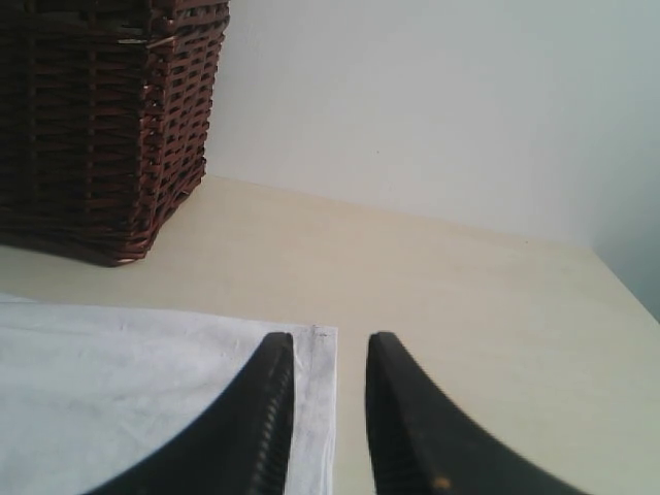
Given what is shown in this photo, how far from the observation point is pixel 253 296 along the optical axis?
460 millimetres

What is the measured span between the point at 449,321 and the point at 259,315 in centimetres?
18.3

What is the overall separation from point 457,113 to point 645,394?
35.3 cm

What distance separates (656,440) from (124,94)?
0.492m

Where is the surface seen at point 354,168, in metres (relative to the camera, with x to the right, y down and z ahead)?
(0.034, -0.077, 0.660)

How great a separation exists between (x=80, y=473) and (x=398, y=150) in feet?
1.598

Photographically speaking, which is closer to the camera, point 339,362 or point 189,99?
point 339,362

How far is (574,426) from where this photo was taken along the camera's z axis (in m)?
0.398

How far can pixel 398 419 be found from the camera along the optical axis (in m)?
0.082

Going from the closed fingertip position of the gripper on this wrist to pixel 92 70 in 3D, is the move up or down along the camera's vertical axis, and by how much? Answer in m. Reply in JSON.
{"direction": "up", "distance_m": 0.147}

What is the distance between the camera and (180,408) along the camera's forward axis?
1.097 ft

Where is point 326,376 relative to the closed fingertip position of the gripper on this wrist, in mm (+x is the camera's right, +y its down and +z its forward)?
(-1, 82, 269)

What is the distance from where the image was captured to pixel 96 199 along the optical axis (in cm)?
43.8

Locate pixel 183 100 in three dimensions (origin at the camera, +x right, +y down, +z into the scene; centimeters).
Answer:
(-13.2, -11.5, 46.4)

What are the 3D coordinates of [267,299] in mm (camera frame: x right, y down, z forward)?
(-55, 65, 460)

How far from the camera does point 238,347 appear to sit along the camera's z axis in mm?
398

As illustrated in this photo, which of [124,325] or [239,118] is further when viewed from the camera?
[239,118]

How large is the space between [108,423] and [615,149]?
62.3cm

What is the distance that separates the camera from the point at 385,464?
9.4 cm

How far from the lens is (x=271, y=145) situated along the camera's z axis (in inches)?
25.55

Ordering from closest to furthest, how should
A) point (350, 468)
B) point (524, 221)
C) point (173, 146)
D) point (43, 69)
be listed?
point (350, 468)
point (43, 69)
point (173, 146)
point (524, 221)

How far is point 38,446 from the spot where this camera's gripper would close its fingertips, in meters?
0.253

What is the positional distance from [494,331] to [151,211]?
0.340 m

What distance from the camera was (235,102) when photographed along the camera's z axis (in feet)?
2.041

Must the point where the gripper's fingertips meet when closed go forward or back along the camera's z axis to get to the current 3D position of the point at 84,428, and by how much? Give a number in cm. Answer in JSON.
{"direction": "forward", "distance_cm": 18.7}

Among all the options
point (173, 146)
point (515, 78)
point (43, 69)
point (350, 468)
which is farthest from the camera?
point (515, 78)

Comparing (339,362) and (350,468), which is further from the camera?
(339,362)
